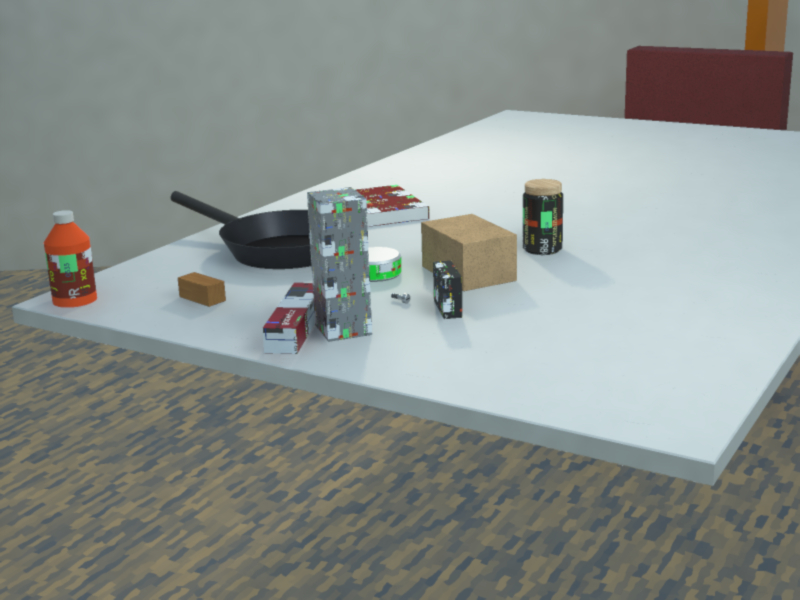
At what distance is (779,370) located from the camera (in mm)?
1455

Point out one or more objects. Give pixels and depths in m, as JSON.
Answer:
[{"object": "box", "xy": [447, 289], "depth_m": 1.640}, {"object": "jar", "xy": [542, 217], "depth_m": 1.898}]

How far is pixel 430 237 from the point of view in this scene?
6.033 feet

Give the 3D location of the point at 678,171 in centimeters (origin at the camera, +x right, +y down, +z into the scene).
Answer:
(60.8, -28.1, 245.0)

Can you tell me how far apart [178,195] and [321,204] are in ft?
2.214

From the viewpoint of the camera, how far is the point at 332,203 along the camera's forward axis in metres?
1.523

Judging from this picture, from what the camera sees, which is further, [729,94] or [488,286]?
[729,94]

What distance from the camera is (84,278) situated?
175.2cm

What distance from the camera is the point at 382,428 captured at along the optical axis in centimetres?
336.5

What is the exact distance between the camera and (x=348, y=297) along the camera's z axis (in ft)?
5.167

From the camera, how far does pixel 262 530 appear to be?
284.7 cm

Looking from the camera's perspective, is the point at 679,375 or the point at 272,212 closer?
the point at 679,375

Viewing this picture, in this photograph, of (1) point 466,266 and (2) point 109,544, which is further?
(2) point 109,544

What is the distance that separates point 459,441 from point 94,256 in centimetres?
232.3

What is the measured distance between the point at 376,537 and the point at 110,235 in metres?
2.570

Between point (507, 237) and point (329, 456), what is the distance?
1.582m

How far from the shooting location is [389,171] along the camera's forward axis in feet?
8.326

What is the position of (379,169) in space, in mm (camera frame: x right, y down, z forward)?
(-47, -298, 2559)
